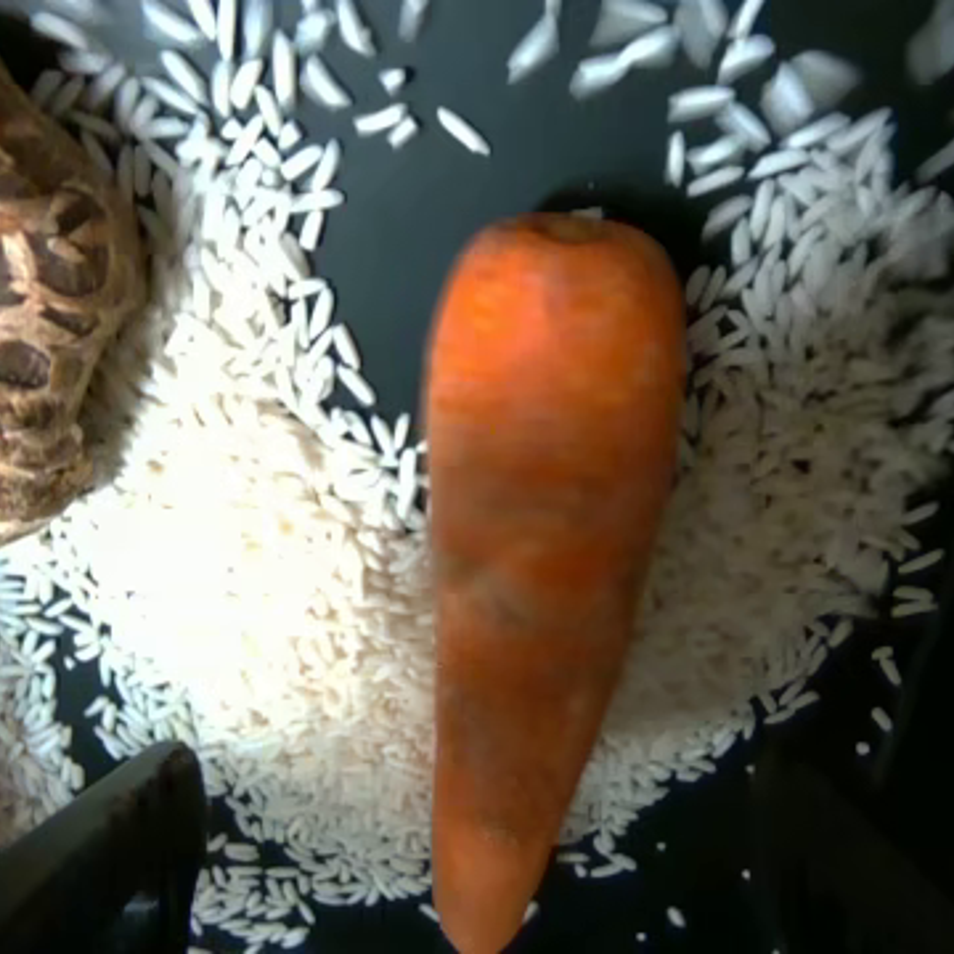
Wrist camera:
Ignoring sideways offset, the carrot at (x=539, y=531) is ahead of the fingertips along the gripper's pointing direction by 1.4 cm.
The side-to-side move that centers the gripper on the rice at (x=263, y=584) is 3.4 cm left.
In the pointing direction, the distance still to close between the jaws and the rice at (x=263, y=584) is 4.4 cm.
